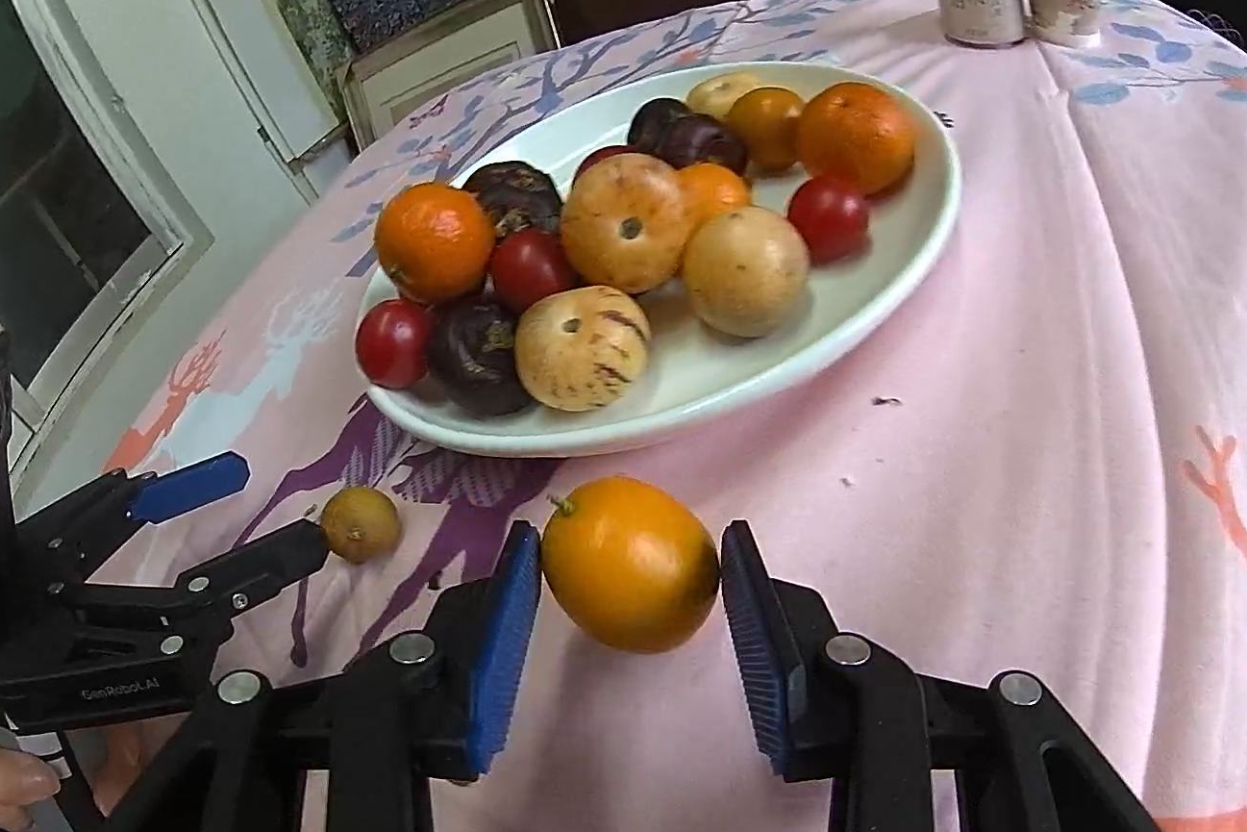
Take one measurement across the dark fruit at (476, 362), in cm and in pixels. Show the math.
Actual span: about 4.1 cm
Endpoints: (463, 300), (488, 416)
Apparent span = sqrt((488 - 463)^2 + (416 - 300)^2) = 119 px
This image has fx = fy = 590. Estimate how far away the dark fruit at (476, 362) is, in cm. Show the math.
Depth = focal length * actual span / apparent span = 590 * 4.1 / 119 = 20.3 cm
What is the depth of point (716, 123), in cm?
22.9
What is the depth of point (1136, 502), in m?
0.105
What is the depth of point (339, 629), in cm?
17.6
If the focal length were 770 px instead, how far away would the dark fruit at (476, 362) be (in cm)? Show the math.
Depth = focal length * actual span / apparent span = 770 * 4.1 / 119 = 26.5 cm
